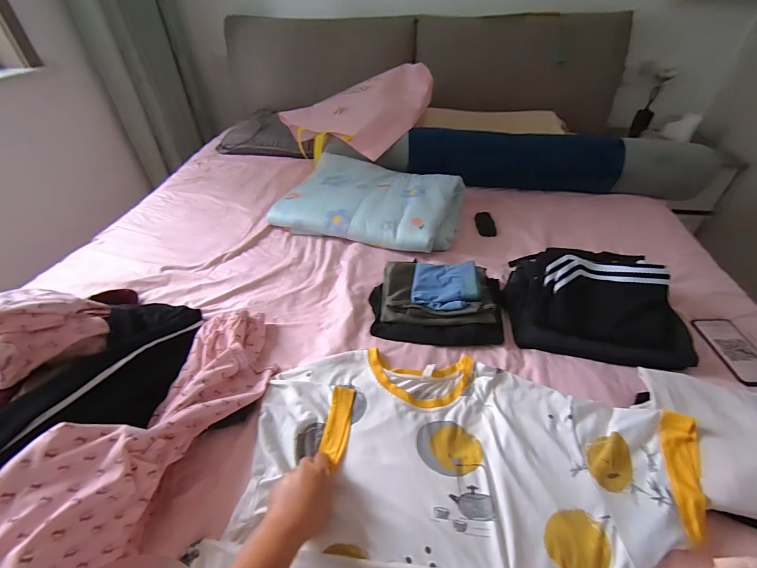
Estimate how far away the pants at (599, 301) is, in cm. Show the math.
Edges: (501, 297), (681, 317)
True size ≈ 37.6 cm
Size in the image = √((681 - 501)² + (317 - 297)²) = 181 px
Focal length ≈ 350 px
Depth = focal length · true size / size in the image = 350 · 37.6 / 181 = 72.7 cm
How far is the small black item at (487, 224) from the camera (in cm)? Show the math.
Edges: (486, 211), (486, 237)
True size ≈ 7.8 cm
Size in the image = 237 - 211 = 26 px
Depth = focal length · true size / size in the image = 350 · 7.8 / 26 = 105.0 cm
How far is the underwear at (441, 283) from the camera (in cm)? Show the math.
Edges: (410, 292), (480, 292)
True size ≈ 15.4 cm
Size in the image = 480 - 410 = 70 px
Depth = focal length · true size / size in the image = 350 · 15.4 / 70 = 77.0 cm
